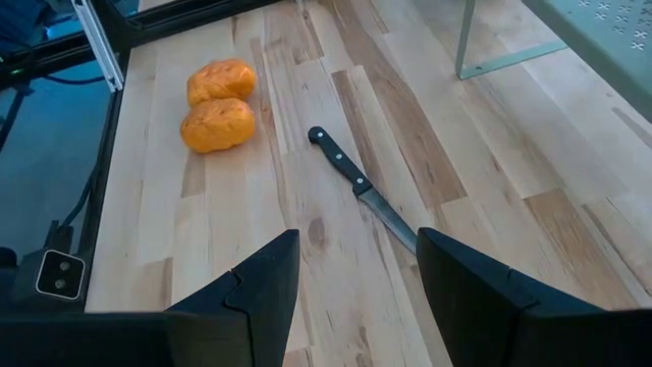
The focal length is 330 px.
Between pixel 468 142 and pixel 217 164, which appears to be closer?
pixel 468 142

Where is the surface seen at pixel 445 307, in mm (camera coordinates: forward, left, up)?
(86, -30, -32)

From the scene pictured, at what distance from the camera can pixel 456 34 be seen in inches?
17.56

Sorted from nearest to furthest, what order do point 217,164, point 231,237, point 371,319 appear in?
point 371,319, point 231,237, point 217,164

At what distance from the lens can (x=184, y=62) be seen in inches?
20.70

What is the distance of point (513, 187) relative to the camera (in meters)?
0.318

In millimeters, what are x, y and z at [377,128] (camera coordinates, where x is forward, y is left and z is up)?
(385, -53, 65)

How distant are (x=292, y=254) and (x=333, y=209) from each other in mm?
250

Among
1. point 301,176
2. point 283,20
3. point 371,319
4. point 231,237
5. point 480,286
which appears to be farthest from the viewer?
point 283,20

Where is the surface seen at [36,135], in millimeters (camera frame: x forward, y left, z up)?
(497, 451, 75)

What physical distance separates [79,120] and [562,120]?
64.5cm

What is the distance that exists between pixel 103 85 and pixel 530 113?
622mm

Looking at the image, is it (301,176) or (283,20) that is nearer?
(301,176)

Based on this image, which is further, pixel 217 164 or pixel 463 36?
pixel 217 164

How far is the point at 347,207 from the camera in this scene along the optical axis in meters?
0.339

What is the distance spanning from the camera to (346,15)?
0.513m

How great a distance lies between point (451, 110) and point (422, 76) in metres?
0.066

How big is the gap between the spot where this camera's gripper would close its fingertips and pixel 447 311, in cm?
3.4

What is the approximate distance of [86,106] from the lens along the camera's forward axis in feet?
1.682

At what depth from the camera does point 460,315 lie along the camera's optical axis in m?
0.078

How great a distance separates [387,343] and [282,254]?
0.734 feet

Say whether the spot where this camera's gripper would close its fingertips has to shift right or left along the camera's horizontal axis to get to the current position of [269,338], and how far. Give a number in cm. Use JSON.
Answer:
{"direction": "left", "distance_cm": 2.4}

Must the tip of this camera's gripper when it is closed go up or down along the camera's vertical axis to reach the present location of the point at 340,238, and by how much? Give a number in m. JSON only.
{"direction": "down", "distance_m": 0.034}

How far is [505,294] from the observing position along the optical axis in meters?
0.063

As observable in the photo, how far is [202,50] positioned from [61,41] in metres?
0.282

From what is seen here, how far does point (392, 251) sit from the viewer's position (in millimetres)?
307

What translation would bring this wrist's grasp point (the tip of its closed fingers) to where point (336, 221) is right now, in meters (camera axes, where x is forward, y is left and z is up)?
(0.224, 0.006, -0.019)
